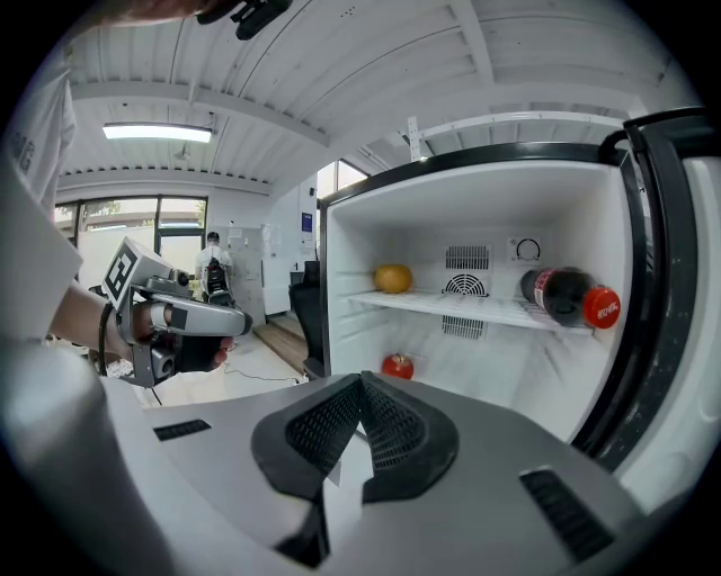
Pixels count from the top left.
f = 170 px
| real distance pixel (428, 287) to the tomato at (395, 365) | 20.4 cm |
| the fridge shelf at (450, 306) depth from viewpoint | 21.7 cm |
